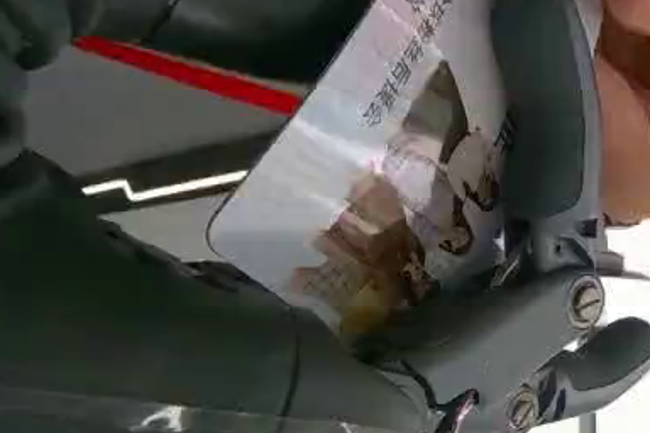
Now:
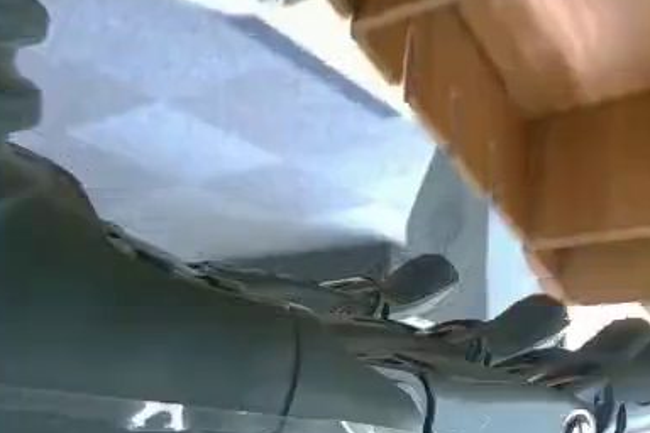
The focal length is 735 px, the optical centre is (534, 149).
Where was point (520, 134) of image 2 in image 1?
out of view
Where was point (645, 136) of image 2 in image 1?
out of view
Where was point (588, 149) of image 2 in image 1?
out of view
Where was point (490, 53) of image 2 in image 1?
out of view
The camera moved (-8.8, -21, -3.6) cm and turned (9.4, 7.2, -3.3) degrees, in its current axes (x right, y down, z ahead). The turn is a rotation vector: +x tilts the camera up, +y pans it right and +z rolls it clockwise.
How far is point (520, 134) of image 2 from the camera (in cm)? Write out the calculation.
Same point in image 1: out of view, so can't triangulate
Depth by eye ≈ 26.8 cm
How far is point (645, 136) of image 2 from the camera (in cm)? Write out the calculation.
Same point in image 1: out of view, so can't triangulate
Depth by eye ≈ 24.9 cm
